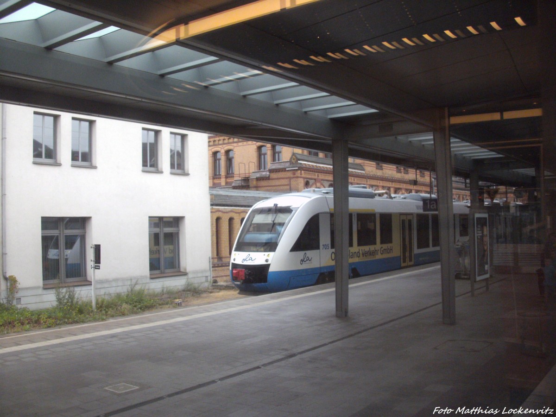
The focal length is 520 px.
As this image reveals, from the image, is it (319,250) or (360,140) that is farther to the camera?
(319,250)

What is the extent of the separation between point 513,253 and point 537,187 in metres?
1.54

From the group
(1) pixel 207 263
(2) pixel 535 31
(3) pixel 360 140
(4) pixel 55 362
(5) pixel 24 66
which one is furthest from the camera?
(1) pixel 207 263

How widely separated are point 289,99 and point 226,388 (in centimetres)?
448

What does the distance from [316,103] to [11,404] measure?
6.13m

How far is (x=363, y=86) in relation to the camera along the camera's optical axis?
6.41m

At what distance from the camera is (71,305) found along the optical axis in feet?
36.5

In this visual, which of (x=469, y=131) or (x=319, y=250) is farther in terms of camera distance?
(x=319, y=250)

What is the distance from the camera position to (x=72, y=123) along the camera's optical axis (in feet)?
45.2

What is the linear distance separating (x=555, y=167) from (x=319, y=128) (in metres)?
6.27

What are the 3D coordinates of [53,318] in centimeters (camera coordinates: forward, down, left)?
(1040, 220, 452)

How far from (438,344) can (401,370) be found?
1.52m

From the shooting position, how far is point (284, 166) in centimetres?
1942

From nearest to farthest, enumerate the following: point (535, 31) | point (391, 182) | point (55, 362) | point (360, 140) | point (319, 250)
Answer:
point (535, 31) → point (55, 362) → point (360, 140) → point (391, 182) → point (319, 250)

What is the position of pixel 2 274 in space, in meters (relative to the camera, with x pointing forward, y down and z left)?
(12.27, 1.56, 6.52)

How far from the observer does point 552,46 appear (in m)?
3.42

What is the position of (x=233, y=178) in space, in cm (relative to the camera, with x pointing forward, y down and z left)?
(2244, -131, 192)

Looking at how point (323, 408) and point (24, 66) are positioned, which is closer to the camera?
point (323, 408)

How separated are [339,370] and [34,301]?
9186 millimetres

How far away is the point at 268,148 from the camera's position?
2069cm

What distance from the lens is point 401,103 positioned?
7.39 m

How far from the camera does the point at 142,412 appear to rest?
499cm

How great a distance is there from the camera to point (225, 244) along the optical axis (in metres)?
19.7
